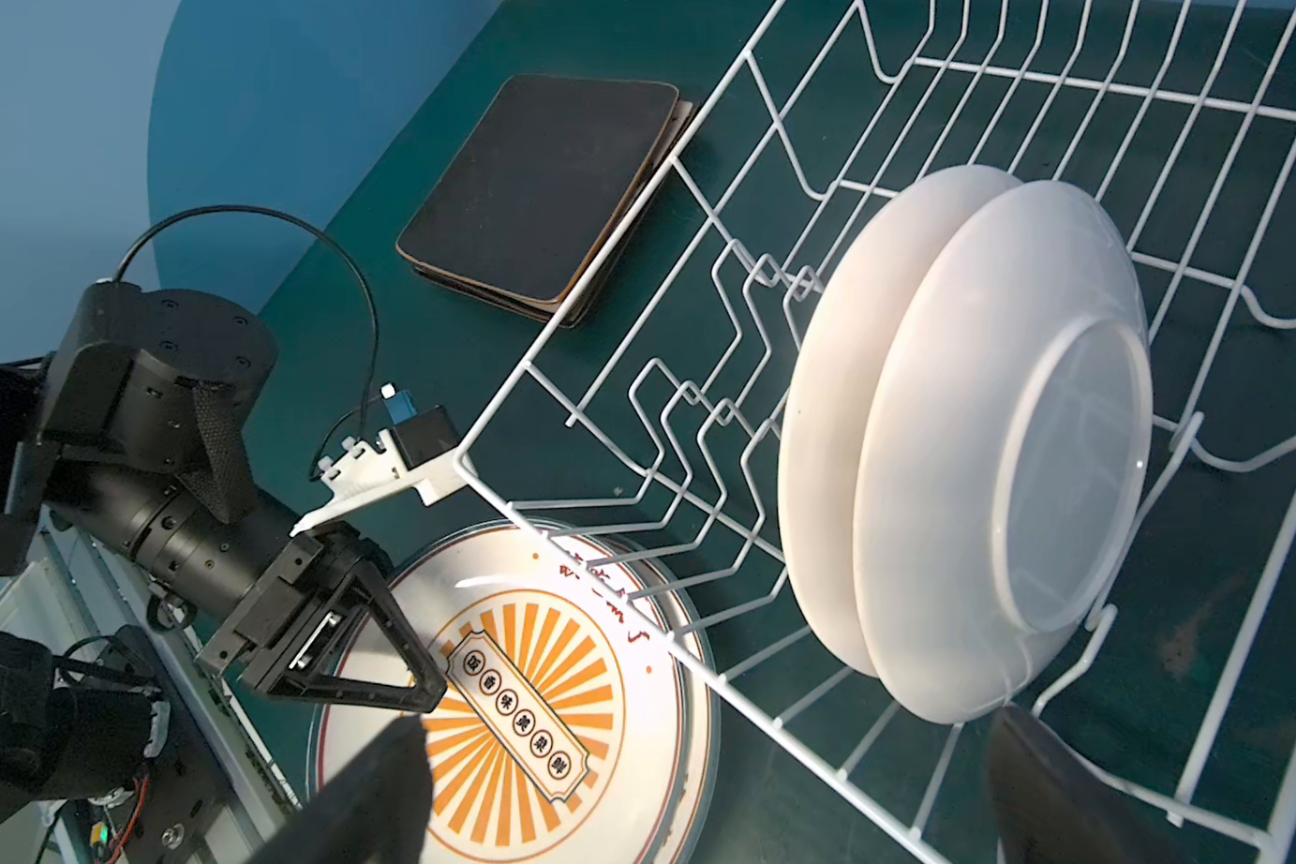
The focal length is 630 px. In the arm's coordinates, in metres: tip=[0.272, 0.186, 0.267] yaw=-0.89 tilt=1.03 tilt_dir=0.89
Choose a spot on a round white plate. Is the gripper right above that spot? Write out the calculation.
Round white plate: at (898, 245)
Spot straight below the gripper: (867, 759)
Offset right in the image ≈ 0.048 m
Offset up in the image ≈ 0.136 m
Image right, in the arm's axes = (cos(yaw), sin(yaw)) = (cos(-0.89), sin(-0.89)) = (0.629, -0.777)
Image up, in the arm's axes = (-sin(yaw), cos(yaw)) = (0.777, 0.629)
Move = offset right · image right + offset up · image up = 0.048 · (0.629, -0.777) + 0.136 · (0.777, 0.629) = (0.136, 0.048) m
New position = tip + move = (0.272, 0.186) + (0.136, 0.048) = (0.408, 0.234) m
Distance to move = √(0.136² + 0.048²) = 0.144 m
Lined up (within 0.02 m)? 0.144 ≥ 0.02, so no
